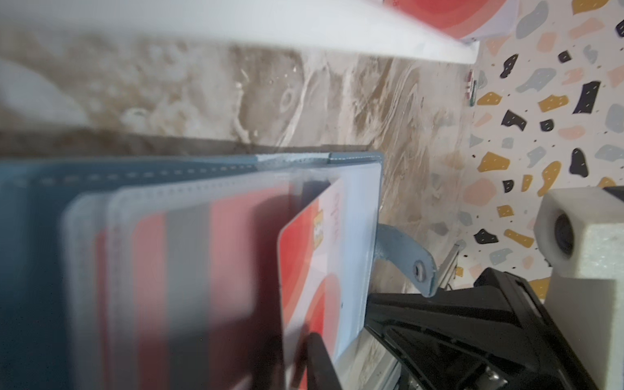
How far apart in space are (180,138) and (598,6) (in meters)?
0.74

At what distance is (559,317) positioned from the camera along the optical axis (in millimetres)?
157

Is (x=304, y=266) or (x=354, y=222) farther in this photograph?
(x=354, y=222)

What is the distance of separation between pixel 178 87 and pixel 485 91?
0.69 m

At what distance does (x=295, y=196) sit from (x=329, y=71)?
0.05 metres

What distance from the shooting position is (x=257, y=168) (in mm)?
81

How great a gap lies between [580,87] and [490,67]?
147 millimetres

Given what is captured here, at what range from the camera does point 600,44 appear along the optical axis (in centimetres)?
51.0

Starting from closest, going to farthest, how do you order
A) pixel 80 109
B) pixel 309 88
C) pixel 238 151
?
pixel 80 109 < pixel 238 151 < pixel 309 88

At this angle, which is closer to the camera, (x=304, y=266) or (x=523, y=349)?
(x=304, y=266)

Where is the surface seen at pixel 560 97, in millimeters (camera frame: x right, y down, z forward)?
(461, -170, 542)

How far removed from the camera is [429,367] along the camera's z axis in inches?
6.66

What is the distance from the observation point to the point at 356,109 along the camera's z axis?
0.449ft

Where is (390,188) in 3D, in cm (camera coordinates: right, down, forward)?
(5.4, -0.4, 19.5)

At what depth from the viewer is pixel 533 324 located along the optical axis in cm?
15.8

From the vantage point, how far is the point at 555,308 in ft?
0.53

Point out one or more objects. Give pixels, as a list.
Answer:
- red-backed card (184, 277)

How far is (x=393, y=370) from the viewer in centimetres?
27.5
